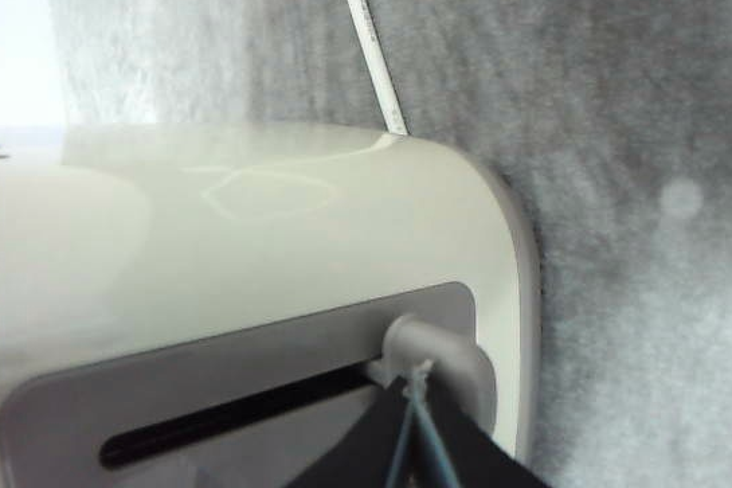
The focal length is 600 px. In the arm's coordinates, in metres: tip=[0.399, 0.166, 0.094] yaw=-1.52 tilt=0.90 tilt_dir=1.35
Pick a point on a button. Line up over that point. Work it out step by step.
Button: pixel (439, 360)
Where the gripper would land: (492, 396)
Error right in the picture ~ -0.008 m
Error up in the picture ~ 0.008 m
Picture right, in the arm's axes = (cos(yaw), sin(yaw)) = (cos(-1.52), sin(-1.52)) = (0.051, -0.999)
Picture up, in the arm's axes = (-sin(yaw), cos(yaw)) = (0.999, 0.051)
Move = error right * picture right + error up * picture up = -0.008 * (0.051, -0.999) + 0.008 * (0.999, 0.051) = (0.008, 0.008) m
New position = tip + move = (0.399, 0.166) + (0.008, 0.008) = (0.407, 0.174) m
Length of the move = sqrt(0.008**2 + 0.008**2) = 0.011 m
Already lined up (within 0.02 m)? 0.011 < 0.02, so yes
